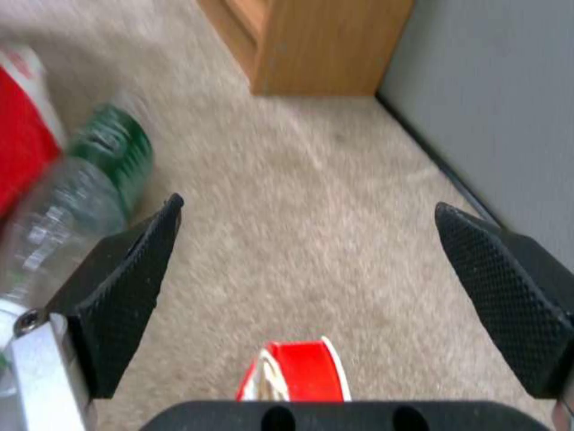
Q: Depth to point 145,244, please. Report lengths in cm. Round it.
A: 9cm
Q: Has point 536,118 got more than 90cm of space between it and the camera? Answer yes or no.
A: no
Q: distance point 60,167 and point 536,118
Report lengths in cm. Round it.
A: 58cm
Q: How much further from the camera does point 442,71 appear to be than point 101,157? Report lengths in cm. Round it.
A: 30cm
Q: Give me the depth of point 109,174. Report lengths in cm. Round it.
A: 23cm
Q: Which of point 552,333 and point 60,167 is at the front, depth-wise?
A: point 552,333
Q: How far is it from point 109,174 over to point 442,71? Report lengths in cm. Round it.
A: 55cm
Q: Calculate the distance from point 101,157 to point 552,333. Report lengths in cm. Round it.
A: 27cm
